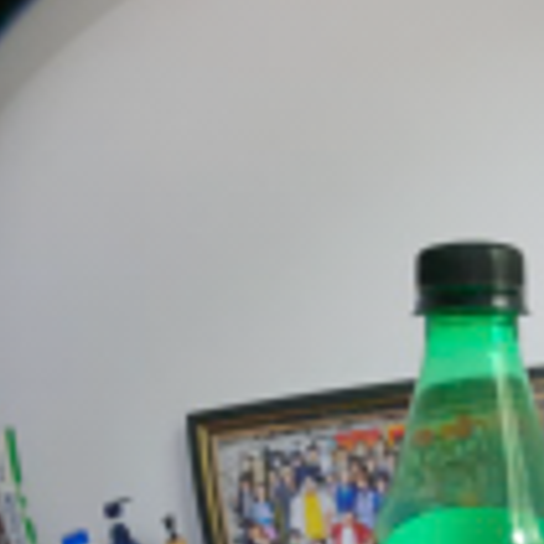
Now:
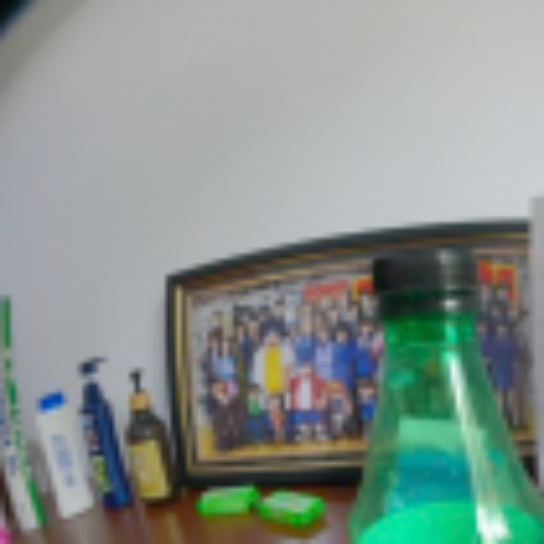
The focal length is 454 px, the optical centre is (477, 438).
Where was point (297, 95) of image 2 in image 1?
[308, 215]
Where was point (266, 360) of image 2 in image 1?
[305, 506]
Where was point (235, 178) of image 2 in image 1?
[248, 307]
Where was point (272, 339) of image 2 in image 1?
[308, 486]
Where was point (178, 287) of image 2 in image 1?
[201, 427]
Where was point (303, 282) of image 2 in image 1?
[334, 428]
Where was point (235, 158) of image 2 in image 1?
[246, 283]
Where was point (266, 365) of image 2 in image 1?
[306, 511]
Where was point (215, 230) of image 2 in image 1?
[231, 363]
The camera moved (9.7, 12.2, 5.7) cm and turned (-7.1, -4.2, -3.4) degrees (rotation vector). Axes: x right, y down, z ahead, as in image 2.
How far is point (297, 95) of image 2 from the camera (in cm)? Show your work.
In image 1: (308, 215)
Lens distortion: too large to triangulate
Depth by eye: about 54.9 cm
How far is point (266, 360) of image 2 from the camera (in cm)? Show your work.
In image 1: (305, 506)
Lens distortion: too large to triangulate
Depth by eye: about 61.4 cm
